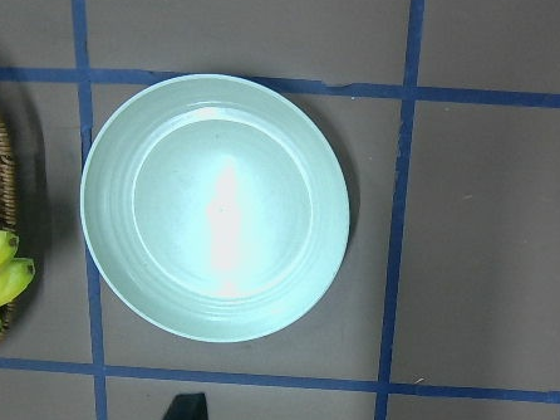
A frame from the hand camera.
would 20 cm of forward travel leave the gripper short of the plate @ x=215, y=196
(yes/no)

Yes.

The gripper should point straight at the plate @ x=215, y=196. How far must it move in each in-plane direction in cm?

11.5 cm to the left / 2.7 cm up.

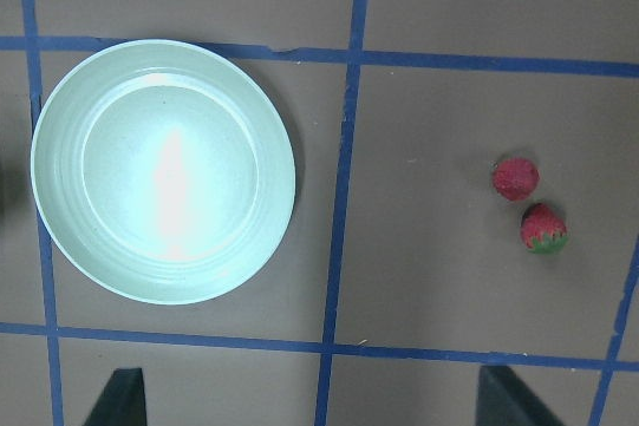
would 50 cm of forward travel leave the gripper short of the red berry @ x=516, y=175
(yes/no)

No.

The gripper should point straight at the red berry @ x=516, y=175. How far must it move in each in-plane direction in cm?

16.1 cm to the right / 3.7 cm up.

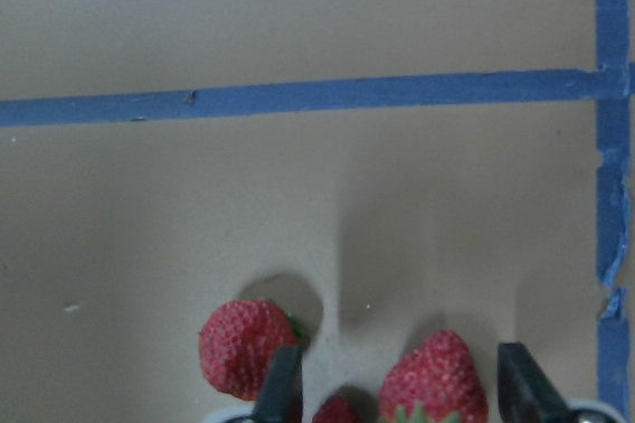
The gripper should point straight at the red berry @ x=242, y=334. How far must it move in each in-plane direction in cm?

4.8 cm to the left / 1.2 cm up.

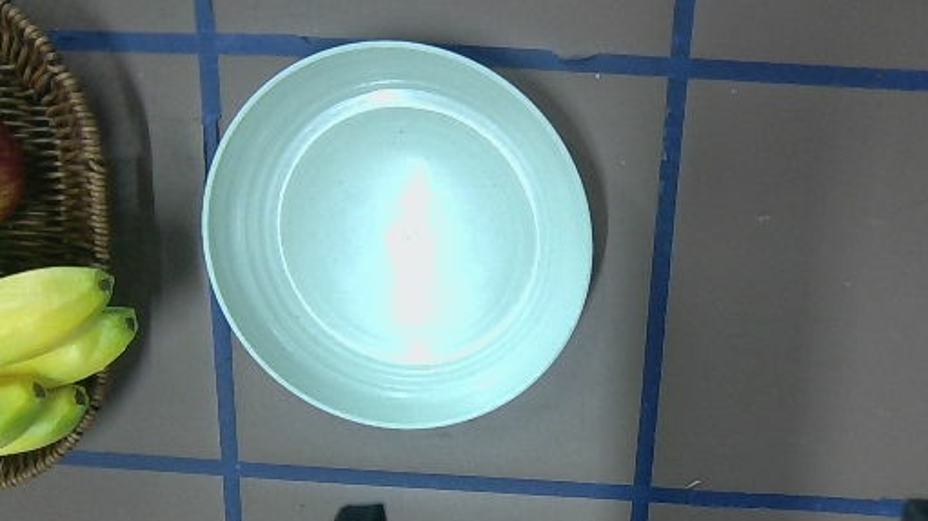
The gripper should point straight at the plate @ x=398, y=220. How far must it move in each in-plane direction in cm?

11.5 cm to the left / 2.7 cm up.

